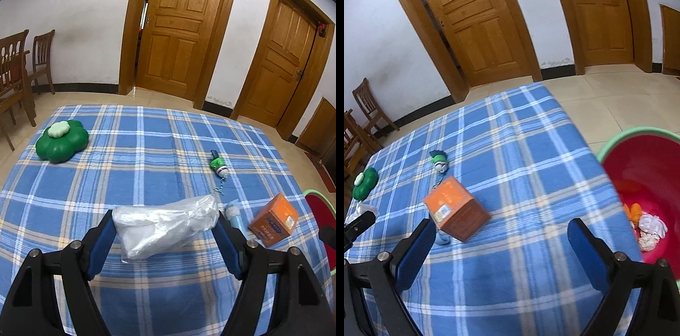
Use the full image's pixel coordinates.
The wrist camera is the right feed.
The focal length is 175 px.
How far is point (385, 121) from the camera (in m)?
2.015
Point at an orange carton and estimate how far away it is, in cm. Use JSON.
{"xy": [456, 207], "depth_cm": 15.3}
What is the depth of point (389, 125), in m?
2.071
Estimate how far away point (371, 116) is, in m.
1.888
